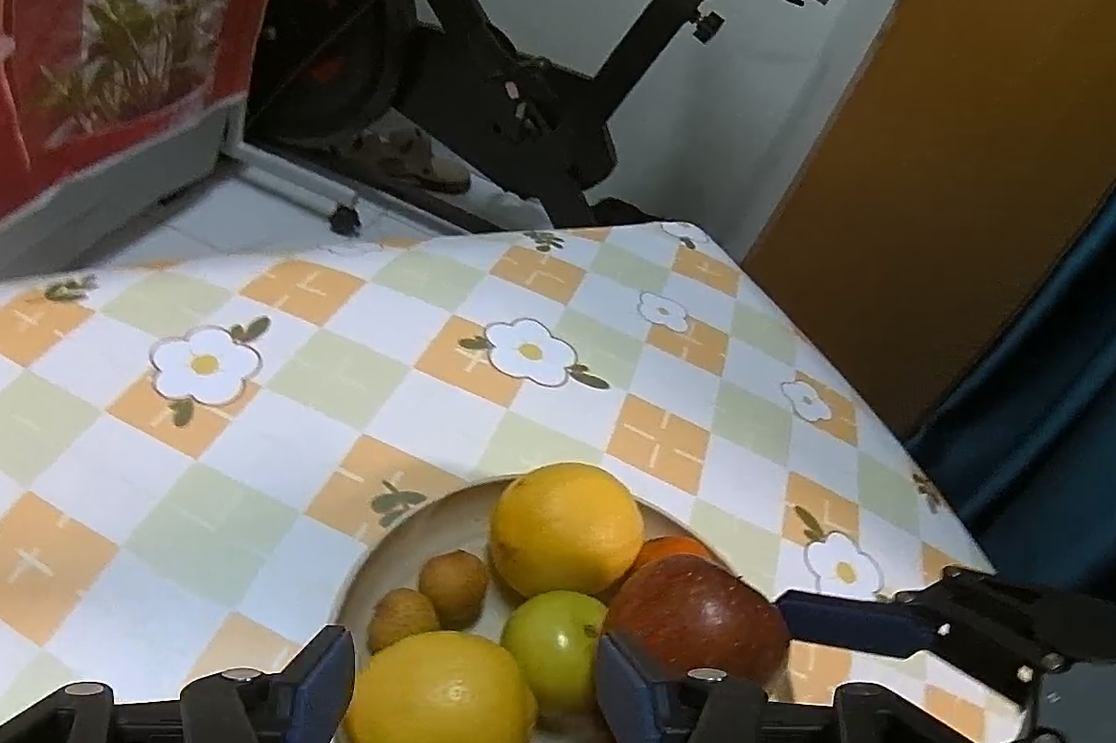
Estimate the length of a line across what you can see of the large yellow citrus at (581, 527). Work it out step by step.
Physical span ≈ 6.1 cm
Edges: (490, 531), (642, 526)
Apparent span = √((642 − 490)² + (531 − 526)²) = 152 px
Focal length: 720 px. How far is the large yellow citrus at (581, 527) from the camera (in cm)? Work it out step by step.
Depth = focal length × physical span / apparent span = 720 × 6.1 / 152 = 28.9 cm
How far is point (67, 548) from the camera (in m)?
0.258
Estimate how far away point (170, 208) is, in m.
1.148
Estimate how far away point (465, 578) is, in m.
0.271
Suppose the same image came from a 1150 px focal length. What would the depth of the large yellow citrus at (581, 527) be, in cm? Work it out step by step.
Depth = focal length × physical span / apparent span = 1150 × 6.1 / 152 = 46.2 cm
